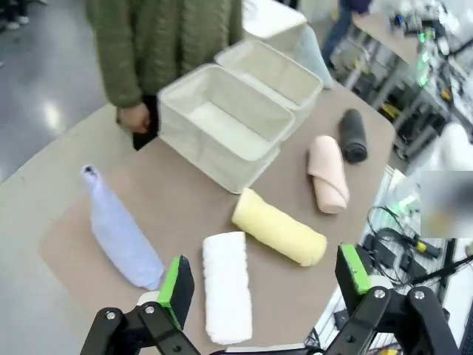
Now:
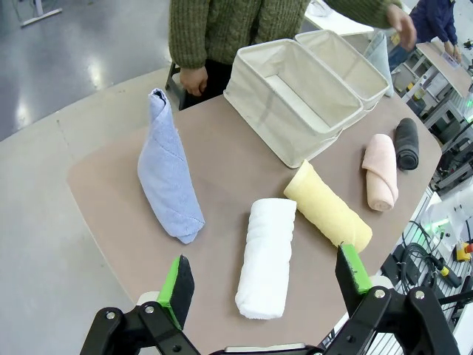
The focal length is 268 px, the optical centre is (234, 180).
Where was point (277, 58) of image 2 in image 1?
[204, 85]
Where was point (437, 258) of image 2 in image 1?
[412, 236]
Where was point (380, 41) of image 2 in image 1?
[308, 37]
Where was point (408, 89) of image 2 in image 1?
[355, 67]
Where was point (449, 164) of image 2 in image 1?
[412, 129]
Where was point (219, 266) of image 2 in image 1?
hidden
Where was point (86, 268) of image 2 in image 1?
[81, 315]
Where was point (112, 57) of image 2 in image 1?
[60, 101]
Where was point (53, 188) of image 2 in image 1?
[33, 245]
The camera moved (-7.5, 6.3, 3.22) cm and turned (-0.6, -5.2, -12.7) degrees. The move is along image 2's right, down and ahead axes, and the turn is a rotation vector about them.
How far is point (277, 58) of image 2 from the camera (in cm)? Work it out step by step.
Same point in image 1: (204, 85)
Lens distortion: too large to triangulate
Depth ≈ 68.6 cm
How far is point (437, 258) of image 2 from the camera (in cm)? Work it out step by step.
Same point in image 1: (412, 236)
Lens distortion: too large to triangulate
Depth ≈ 79.8 cm
